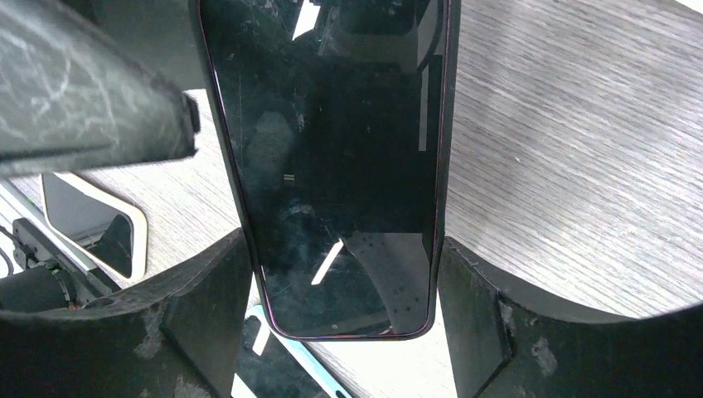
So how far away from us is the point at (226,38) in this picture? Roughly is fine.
10 cm.
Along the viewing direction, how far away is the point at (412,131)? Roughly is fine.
11 cm.
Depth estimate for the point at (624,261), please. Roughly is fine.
17 cm.
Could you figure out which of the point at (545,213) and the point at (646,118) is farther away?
The point at (545,213).
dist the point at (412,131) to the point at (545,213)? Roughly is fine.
10 cm.
